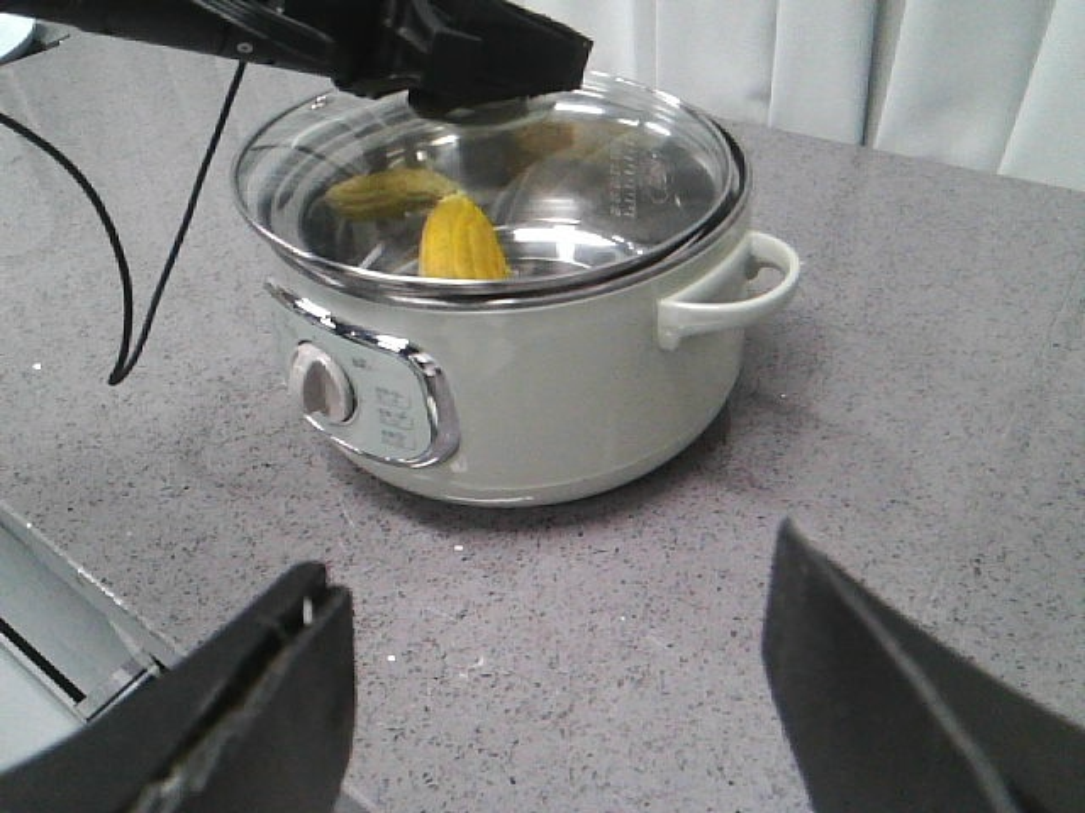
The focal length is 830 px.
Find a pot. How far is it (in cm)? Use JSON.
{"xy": [524, 398], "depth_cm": 35.0}
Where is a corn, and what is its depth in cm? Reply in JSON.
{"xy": [461, 243], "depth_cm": 44.7}
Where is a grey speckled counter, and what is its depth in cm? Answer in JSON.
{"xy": [594, 595], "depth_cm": 37.9}
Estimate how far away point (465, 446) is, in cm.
36.6
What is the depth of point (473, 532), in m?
0.412
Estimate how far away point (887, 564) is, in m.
0.382
